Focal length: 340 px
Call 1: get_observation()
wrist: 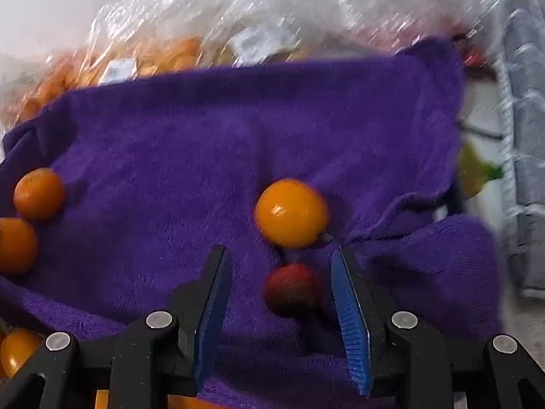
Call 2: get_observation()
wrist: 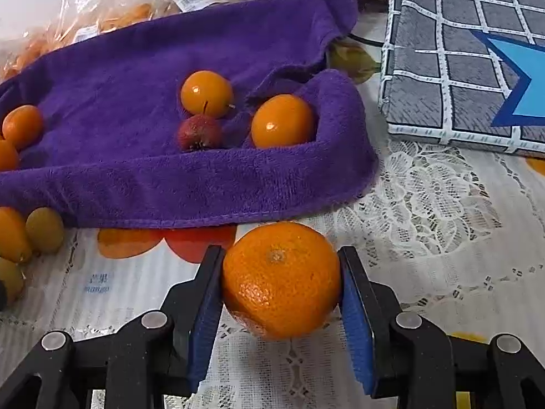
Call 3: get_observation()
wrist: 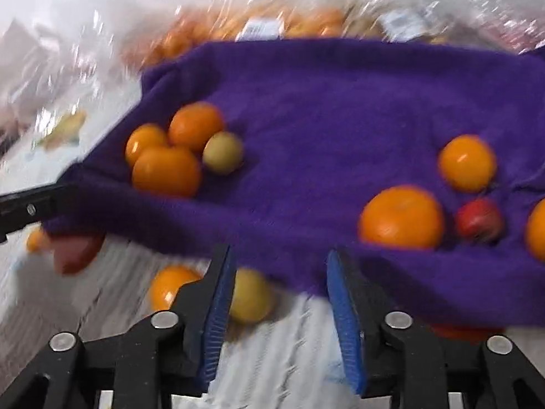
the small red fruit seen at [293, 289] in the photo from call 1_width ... 0.9 inches
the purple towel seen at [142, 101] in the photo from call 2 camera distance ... 9.9 inches
